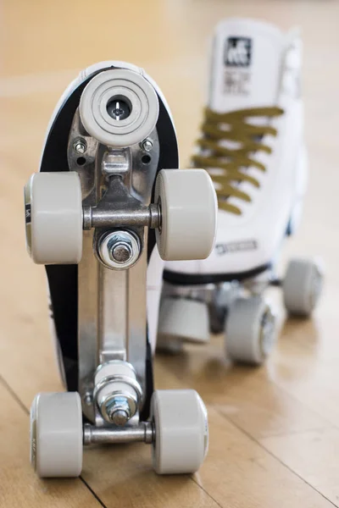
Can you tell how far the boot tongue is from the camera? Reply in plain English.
49.1 in or so.
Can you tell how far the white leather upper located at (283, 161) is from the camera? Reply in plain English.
49.1 in or so.
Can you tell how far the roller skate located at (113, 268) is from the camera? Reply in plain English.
36.0 in or so.
